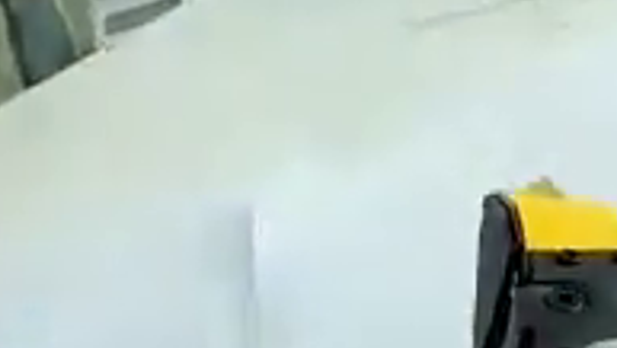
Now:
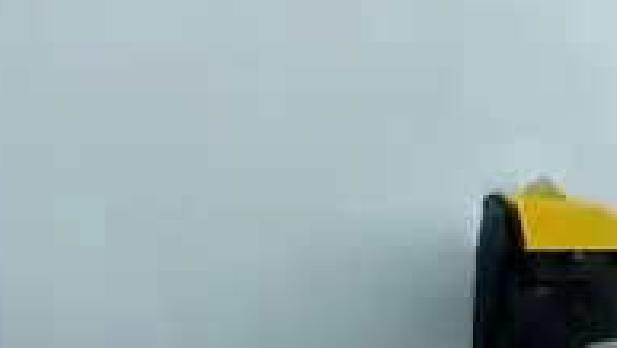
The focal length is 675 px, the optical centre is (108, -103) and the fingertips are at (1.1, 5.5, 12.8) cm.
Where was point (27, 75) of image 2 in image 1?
[365, 328]
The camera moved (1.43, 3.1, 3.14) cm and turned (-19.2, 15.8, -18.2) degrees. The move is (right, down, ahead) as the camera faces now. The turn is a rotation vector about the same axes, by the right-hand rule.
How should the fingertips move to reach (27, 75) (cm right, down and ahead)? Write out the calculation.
Same point in image 1: (365, 328)
Lens distortion: too large to triangulate
Estimated depth: about 17.2 cm
Right of the camera: about -2.1 cm
Down from the camera: about 4.7 cm
Offset = (right, down, depth) - fingertips = (-2.1, 4.7, 17.2) - (1.1, 5.5, 12.8) = (-3.2, -0.8, 4.4) cm
Between the fingers? no
